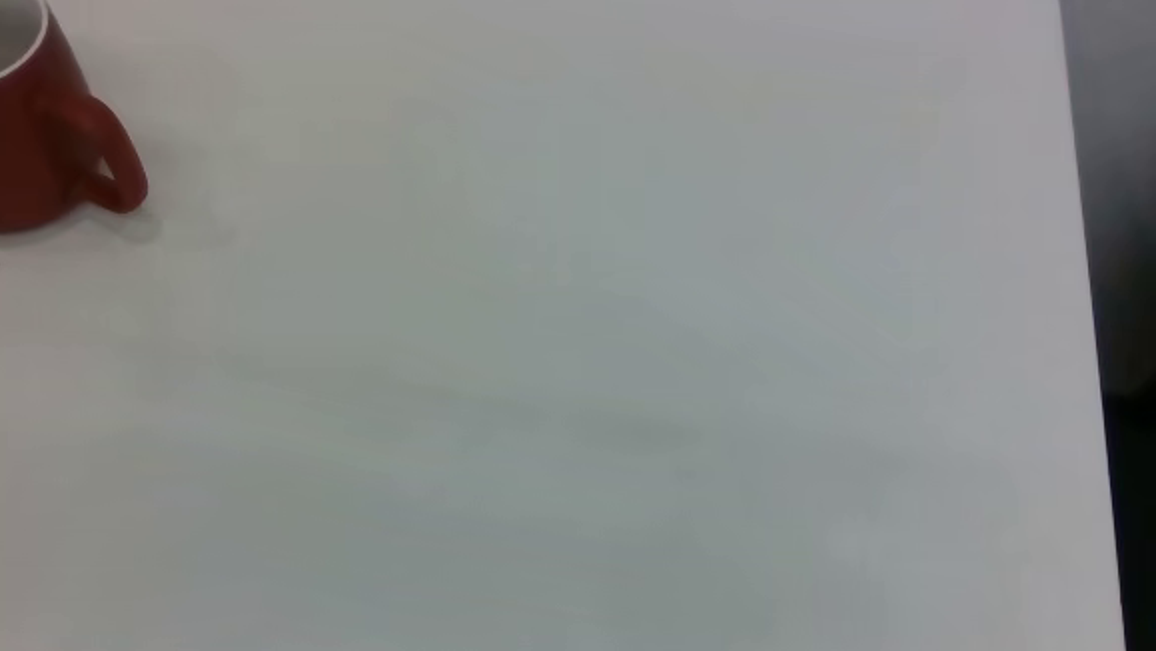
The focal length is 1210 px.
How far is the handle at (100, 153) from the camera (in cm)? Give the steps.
True span ≈ 5.8 cm
Opposite edges: (77, 97), (125, 213)
Span in the image = √((125 - 77)² + (213 - 97)²) = 126 px
Distance = focal length × true span / span in the image = 1210 × 5.8 / 126 = 55.7 cm
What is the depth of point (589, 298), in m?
0.584
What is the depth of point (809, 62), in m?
0.666
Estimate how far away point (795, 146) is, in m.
0.637
